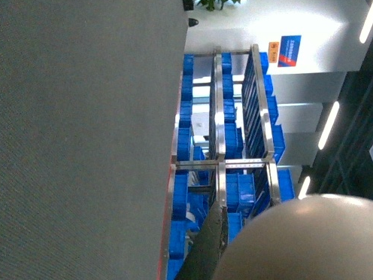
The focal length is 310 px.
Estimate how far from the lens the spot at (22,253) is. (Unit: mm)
Close to 242 mm.

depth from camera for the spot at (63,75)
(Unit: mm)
Around 314 mm.

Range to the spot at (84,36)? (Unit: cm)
The depth is 36.6 cm.

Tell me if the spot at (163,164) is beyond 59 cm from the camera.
yes

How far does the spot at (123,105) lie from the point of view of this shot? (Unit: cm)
Approximately 48.7 cm.

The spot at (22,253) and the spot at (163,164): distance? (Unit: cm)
approx 51.0 cm

